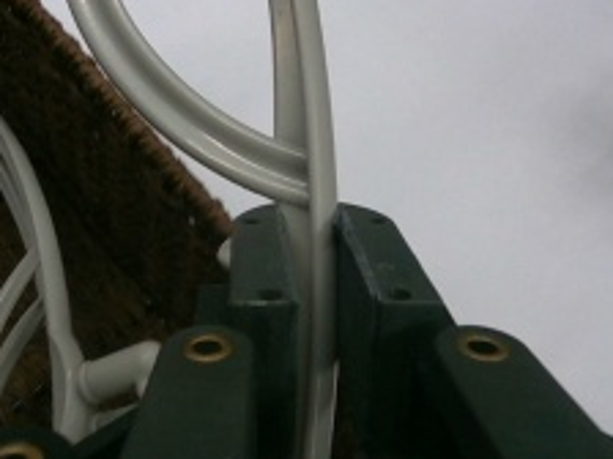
Depth to the basket located at [20, 61], please. Tell me briefly.
Answer:
Close to 26.0 centimetres.
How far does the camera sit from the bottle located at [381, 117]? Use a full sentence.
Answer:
I'd need a view that shows the bottle, and this one doesn't.
Which of point [513, 47] and point [409, 184] is at the front, depth-wise? Tell me briefly.
Answer:
Point [409, 184] is in front.
